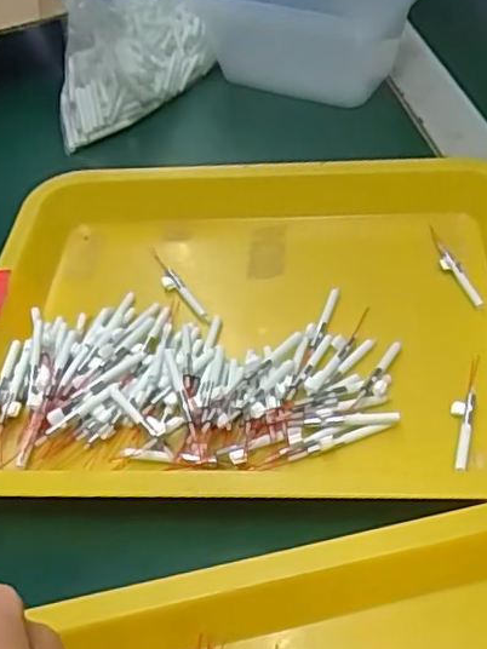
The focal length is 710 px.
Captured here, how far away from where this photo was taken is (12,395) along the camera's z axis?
40.4 centimetres

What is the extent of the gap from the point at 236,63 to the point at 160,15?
76mm

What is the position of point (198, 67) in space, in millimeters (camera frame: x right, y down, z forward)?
(-40, -227, 659)

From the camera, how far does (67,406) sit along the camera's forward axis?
390mm

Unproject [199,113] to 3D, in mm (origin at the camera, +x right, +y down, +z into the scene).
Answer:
(-39, -187, 658)

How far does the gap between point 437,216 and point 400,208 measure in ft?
0.086

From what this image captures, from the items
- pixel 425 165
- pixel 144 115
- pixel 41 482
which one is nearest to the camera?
pixel 41 482

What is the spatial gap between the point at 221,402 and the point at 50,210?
0.216 m

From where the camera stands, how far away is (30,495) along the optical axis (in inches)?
13.24

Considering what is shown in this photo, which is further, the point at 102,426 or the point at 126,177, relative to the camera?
the point at 126,177

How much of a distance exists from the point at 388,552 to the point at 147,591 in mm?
106

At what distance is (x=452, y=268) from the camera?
0.450m

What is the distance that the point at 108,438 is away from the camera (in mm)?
387

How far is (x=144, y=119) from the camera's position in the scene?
62.7 centimetres

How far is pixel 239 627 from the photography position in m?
0.299

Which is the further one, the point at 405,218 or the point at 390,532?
the point at 405,218

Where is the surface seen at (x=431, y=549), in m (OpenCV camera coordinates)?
(0.083, 0.099, 0.299)

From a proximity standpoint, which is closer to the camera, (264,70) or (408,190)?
(408,190)

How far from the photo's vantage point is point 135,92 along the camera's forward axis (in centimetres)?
61.0

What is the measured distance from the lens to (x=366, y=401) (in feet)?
1.239

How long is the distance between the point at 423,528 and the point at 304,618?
0.066 meters

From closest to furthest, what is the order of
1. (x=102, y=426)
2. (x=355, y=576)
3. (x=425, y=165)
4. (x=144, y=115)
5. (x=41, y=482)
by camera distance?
(x=355, y=576)
(x=41, y=482)
(x=102, y=426)
(x=425, y=165)
(x=144, y=115)

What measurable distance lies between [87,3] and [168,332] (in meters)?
0.313
